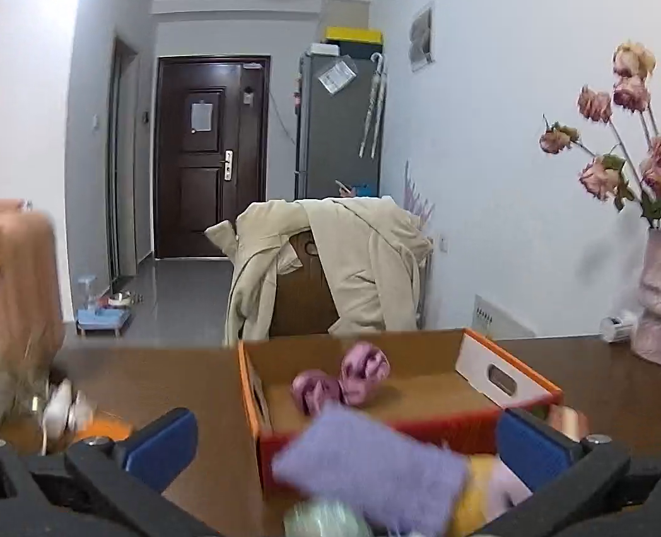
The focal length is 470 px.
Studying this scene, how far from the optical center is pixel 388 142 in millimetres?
2953

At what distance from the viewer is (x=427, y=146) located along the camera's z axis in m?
2.235

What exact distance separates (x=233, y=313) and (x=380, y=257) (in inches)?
16.40

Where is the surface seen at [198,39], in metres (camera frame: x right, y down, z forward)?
(-1.345, -2.330, 4.250)

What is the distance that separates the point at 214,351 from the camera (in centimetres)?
72.7

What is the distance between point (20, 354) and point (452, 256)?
1722 millimetres

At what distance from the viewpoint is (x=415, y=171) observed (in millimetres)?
2429

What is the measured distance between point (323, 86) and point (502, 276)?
2008 millimetres

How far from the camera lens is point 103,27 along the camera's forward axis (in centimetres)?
271.7

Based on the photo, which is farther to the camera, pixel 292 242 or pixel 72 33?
pixel 72 33

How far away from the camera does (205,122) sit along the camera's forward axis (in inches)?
177.01

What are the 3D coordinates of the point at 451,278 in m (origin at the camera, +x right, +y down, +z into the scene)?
(0.511, 0.039, 1.947)

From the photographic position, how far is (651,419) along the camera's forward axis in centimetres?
51.4

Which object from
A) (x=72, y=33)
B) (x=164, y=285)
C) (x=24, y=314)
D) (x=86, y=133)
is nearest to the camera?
(x=24, y=314)

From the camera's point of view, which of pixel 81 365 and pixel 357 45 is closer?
pixel 81 365

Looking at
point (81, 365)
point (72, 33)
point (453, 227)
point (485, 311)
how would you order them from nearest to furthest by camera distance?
point (81, 365)
point (485, 311)
point (453, 227)
point (72, 33)

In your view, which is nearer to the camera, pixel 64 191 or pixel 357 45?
pixel 64 191

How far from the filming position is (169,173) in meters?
4.543

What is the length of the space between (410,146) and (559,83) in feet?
4.528

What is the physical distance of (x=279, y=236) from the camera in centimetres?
123.8

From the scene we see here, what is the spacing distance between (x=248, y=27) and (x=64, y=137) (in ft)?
8.682

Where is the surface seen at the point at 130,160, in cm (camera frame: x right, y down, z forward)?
(-176.4, -97.1, 384.1)

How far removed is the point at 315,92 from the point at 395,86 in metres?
0.554
